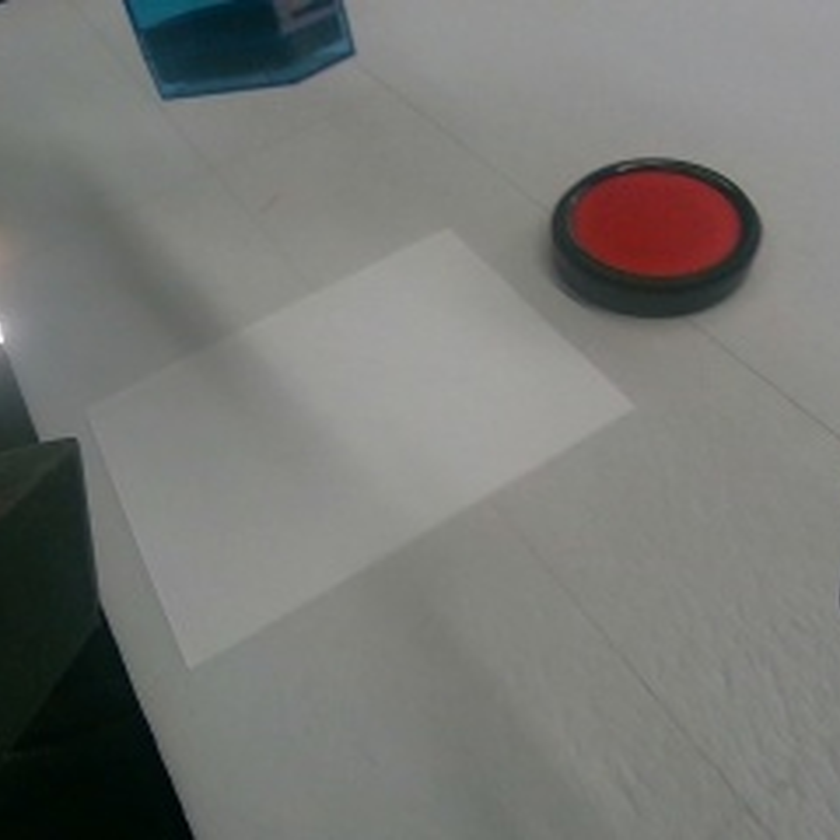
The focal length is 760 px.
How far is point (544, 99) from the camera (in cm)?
33.2
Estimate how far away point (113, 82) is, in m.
0.39
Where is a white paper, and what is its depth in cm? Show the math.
Location: (351, 421)
Endpoints: (138, 539), (542, 322)
Size in pixels = sqrt((542 - 138)^2 + (539 - 322)^2) = 459 px
Real size: about 14.5 cm
Distance = focal length * real size / size in pixels = 760 * 14.5 / 459 = 24.0 cm
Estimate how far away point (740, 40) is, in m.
0.34
